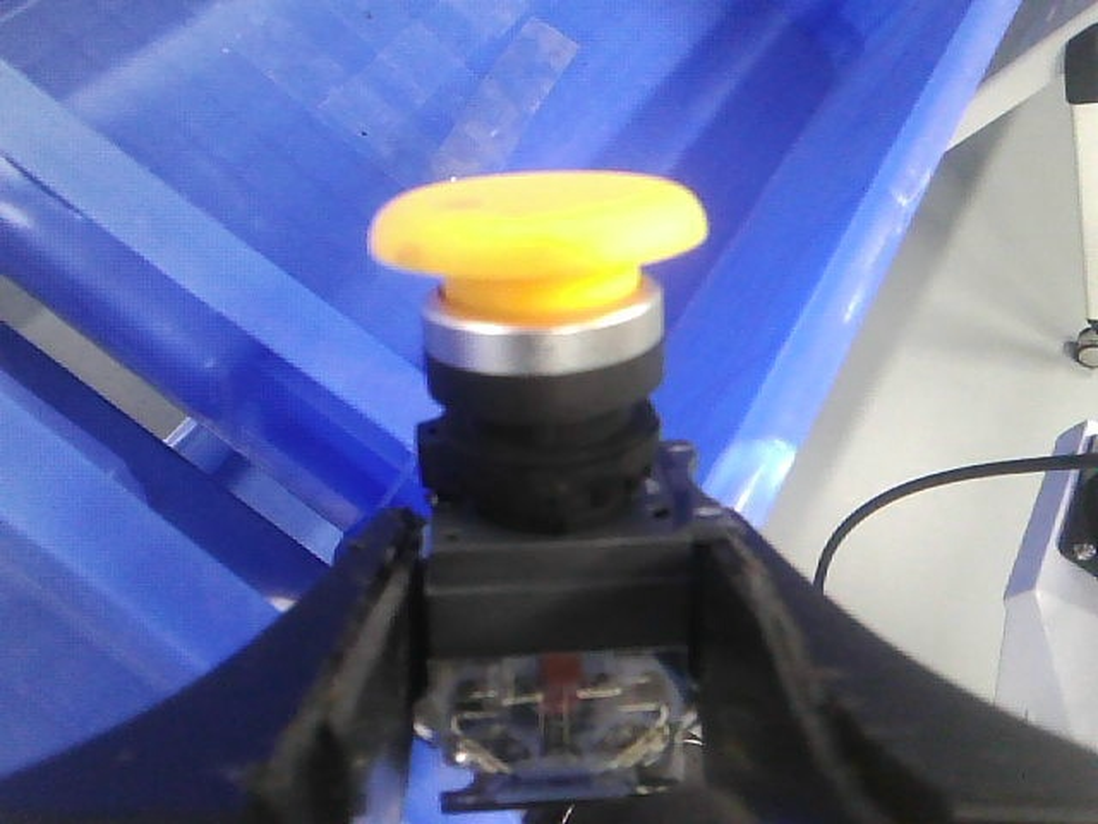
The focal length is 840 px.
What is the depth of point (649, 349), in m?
0.10
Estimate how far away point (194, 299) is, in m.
0.17
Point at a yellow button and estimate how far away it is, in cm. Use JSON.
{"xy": [532, 248], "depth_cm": 8.9}
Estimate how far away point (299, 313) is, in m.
0.18
